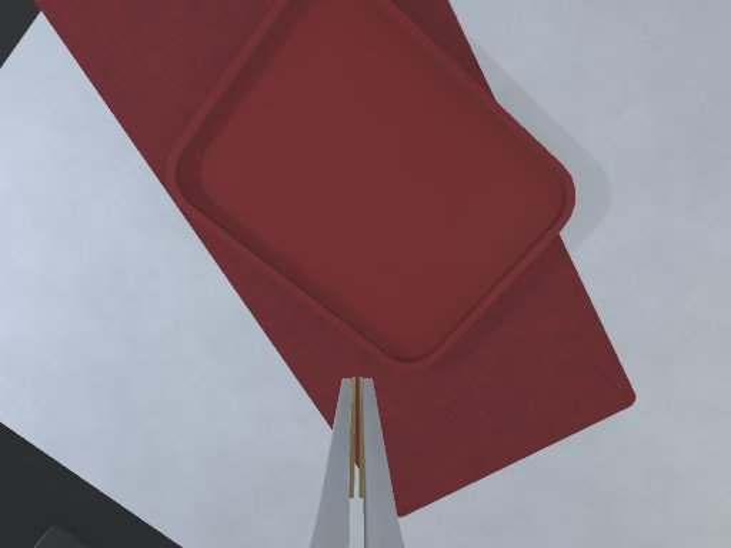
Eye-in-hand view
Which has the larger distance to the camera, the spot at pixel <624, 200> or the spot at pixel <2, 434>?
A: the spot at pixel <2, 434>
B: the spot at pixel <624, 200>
A: the spot at pixel <2, 434>
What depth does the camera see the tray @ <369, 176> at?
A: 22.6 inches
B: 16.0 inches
B: 16.0 inches
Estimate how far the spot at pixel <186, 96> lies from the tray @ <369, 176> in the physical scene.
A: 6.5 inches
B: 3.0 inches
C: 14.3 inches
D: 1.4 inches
A: 6.5 inches
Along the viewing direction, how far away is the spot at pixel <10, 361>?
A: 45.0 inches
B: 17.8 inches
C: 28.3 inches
B: 17.8 inches
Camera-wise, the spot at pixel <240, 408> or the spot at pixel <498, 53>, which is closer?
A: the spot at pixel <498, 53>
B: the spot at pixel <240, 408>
A: the spot at pixel <498, 53>
